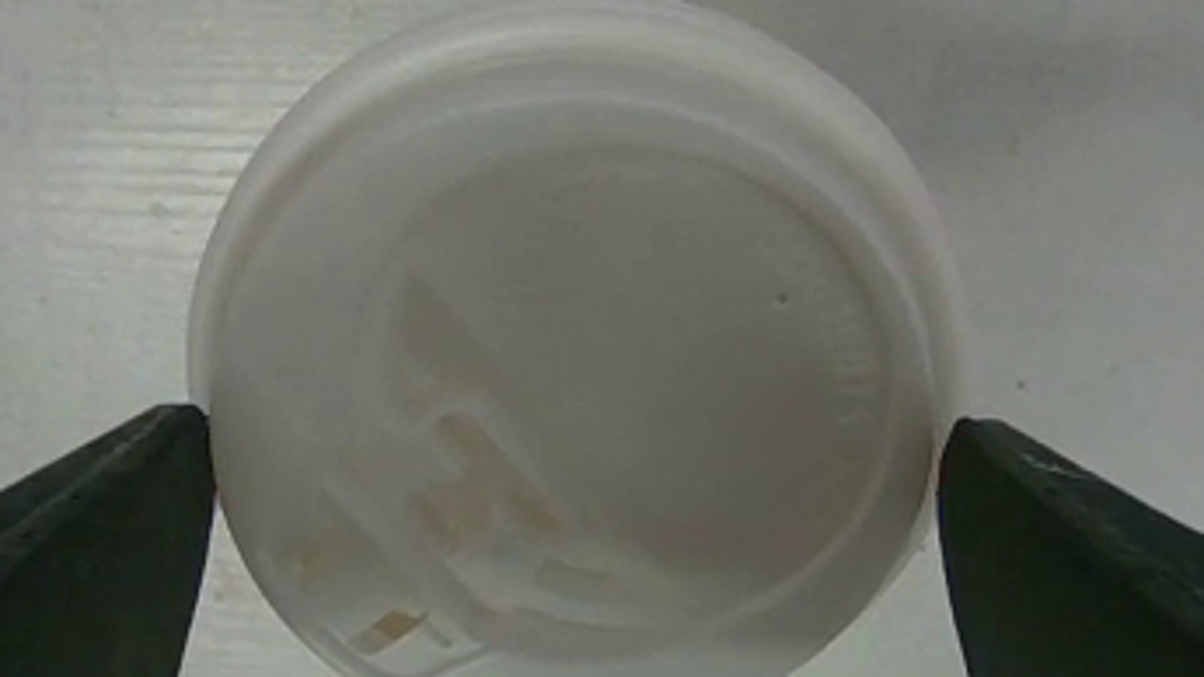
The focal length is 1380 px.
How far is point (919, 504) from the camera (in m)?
0.150
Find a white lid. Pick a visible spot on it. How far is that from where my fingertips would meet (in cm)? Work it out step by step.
Where the fingertips would meet: at (569, 444), depth ≈ 14.9 cm
White lid: at (577, 308), depth ≈ 14.2 cm
Forward = object depth − fingertip depth = 14.2 − 14.9 = -0.7 cm
Right of the fingertips ≈ 0.1 cm
Down from the fingertips ≈ -1.5 cm
Straight-line distance = √(forward² + right² + down²) = √((-0.7)² + 0.1² + (-1.5)²) = 1.7 cm
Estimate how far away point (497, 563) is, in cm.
15.2
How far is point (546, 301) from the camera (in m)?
0.142
